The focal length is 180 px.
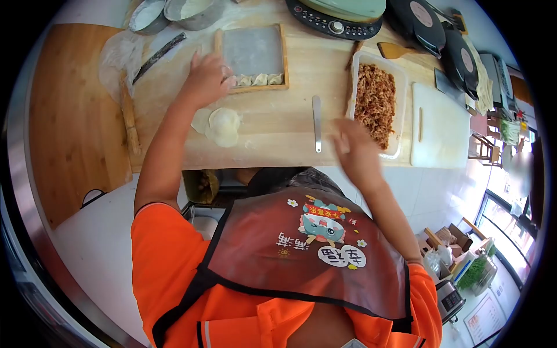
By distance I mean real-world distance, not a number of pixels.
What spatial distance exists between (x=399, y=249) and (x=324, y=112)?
0.380 metres

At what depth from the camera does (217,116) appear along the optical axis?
1.477 ft

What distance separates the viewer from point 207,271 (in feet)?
0.522

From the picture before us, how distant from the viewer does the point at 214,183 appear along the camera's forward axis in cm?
106.6

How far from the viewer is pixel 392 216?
269 mm

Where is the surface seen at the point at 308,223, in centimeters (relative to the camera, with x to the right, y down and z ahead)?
(5.6, 6.2, 26.0)

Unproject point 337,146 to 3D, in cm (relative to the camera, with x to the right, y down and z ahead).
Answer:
(12.4, -6.8, 31.3)

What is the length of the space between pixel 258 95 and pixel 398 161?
47.3 cm

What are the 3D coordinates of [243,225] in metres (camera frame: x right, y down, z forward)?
(-0.036, 0.055, 0.222)

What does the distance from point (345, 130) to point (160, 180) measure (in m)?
0.361

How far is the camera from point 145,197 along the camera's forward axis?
28.2 centimetres

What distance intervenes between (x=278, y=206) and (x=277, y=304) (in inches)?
5.94

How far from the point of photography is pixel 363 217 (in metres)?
0.292

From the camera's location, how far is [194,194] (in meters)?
1.116

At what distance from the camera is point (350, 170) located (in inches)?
11.72

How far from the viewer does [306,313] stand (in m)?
0.137
